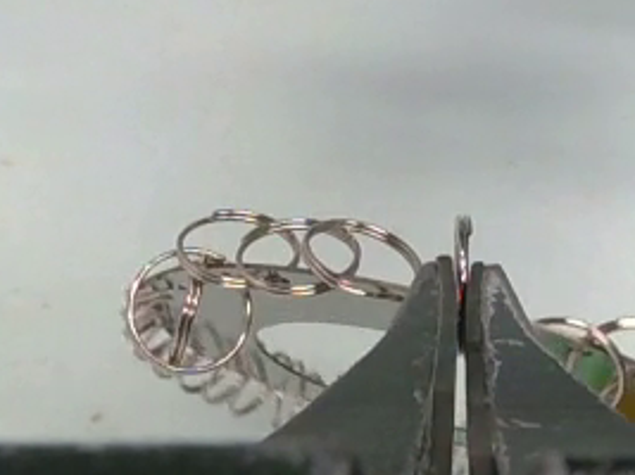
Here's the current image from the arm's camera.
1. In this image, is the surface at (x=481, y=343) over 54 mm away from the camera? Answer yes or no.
Yes.
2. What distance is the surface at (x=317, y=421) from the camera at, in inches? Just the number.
3.5
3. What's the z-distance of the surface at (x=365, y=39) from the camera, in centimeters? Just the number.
45.5
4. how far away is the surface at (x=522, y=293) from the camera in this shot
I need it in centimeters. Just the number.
39.8
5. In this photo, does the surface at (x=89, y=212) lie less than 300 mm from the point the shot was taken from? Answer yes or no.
No.
